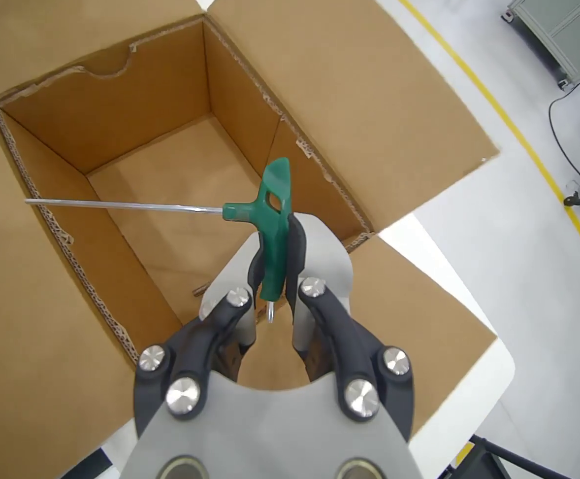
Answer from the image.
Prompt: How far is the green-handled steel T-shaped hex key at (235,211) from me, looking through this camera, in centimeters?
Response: Roughly 12.7 cm.

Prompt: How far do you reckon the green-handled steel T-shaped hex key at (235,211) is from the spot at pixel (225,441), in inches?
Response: Roughly 3.9 in.

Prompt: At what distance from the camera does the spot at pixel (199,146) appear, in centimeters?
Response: Roughly 36.5 cm.

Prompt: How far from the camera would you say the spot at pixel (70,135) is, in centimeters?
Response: Roughly 24.8 cm.

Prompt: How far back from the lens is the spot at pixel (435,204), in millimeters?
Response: Roughly 1284 mm.

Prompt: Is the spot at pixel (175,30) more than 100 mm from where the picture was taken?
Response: Yes.

